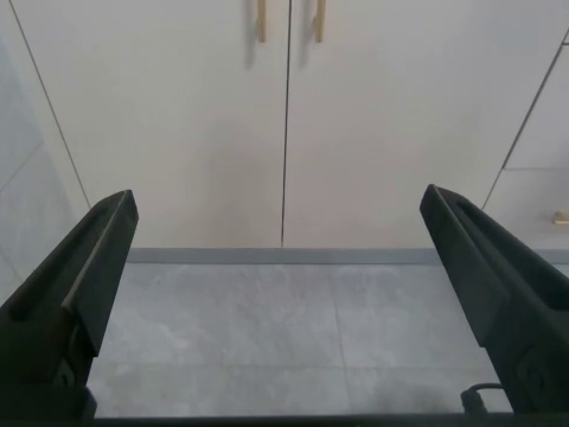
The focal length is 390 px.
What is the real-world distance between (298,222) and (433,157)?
28.8 cm

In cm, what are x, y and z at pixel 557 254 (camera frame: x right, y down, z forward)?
(66.0, 9.9, 97.2)

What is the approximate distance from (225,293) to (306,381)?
0.897 feet

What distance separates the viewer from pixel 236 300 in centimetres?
88.6

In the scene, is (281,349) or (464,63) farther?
(281,349)

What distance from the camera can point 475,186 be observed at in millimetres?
774

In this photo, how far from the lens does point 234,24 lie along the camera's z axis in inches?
21.46

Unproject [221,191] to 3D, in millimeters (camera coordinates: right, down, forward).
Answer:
(-126, -44, 749)

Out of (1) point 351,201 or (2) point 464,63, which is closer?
(2) point 464,63

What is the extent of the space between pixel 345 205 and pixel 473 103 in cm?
28.6

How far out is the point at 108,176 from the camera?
2.298ft

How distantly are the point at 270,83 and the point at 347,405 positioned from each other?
0.594m

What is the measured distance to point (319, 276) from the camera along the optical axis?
3.131 feet

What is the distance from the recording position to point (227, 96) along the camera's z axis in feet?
2.028

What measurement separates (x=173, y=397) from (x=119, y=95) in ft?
1.819

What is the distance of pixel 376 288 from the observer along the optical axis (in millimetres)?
934

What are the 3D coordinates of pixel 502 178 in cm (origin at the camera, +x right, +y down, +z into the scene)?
(41.6, -6.7, 76.6)

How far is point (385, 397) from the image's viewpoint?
2.418ft

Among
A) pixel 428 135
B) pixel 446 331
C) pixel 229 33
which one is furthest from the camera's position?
pixel 446 331

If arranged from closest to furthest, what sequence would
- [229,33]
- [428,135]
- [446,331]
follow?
[229,33] < [428,135] < [446,331]

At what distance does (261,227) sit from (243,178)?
0.136 meters

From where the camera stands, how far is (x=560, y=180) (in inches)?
30.75

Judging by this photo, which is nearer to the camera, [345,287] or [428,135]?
[428,135]
